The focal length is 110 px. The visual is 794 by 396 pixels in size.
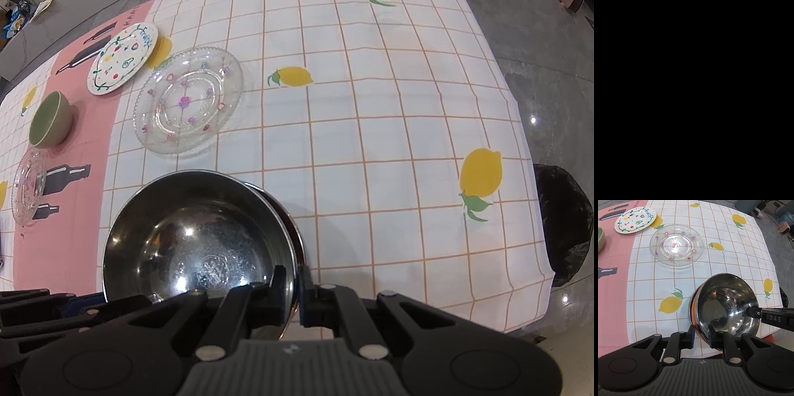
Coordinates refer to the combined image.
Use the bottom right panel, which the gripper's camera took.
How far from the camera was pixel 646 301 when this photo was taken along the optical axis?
0.243 meters

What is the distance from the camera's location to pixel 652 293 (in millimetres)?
250

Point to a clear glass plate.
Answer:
[676, 245]

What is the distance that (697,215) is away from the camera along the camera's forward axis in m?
0.336

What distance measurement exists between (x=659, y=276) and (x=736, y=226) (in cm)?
37.2

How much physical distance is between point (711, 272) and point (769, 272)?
0.865ft

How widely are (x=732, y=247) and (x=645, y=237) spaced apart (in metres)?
0.281

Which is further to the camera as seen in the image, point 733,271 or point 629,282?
point 733,271

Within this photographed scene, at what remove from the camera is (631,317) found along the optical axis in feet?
0.742

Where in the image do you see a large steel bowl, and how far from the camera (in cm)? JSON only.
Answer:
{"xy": [726, 308], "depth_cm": 20.4}

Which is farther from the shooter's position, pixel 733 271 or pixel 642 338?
pixel 733 271

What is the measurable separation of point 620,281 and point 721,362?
0.282 meters

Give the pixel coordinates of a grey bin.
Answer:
(745, 205)

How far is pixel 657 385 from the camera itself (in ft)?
0.125

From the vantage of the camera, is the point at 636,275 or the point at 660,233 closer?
the point at 636,275

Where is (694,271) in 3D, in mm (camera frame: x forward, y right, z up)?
(288, -4, 70)

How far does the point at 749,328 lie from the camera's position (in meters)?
0.187

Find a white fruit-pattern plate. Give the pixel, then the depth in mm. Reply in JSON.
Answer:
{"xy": [636, 219], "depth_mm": 268}

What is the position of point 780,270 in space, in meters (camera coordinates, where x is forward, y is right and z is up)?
(1.022, 0.991, 0.335)

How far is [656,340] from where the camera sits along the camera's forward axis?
8.4cm

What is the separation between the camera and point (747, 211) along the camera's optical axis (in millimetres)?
1052
